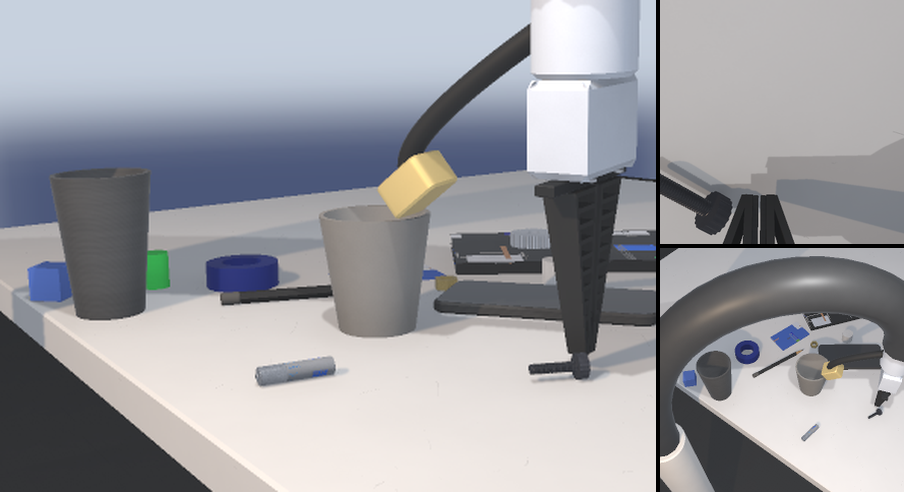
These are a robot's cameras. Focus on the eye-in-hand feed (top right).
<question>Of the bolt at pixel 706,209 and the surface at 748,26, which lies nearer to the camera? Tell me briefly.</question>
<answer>The surface at 748,26 is nearer the lens.</answer>
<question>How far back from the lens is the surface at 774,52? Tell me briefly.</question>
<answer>Looks like 96 millimeters.</answer>
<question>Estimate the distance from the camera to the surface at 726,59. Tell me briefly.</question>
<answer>Approximately 96 millimeters.</answer>
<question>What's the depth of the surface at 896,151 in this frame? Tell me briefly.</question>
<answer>About 124 millimeters from the camera.</answer>
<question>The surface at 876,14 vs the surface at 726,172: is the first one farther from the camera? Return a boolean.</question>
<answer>False</answer>
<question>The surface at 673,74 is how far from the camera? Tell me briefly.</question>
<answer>The surface at 673,74 sits about 98 millimeters away.</answer>
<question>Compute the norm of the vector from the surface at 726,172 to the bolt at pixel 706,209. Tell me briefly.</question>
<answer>My estimate is 14 millimeters.</answer>
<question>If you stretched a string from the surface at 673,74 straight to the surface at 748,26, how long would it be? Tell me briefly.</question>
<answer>It's about 26 millimeters.</answer>
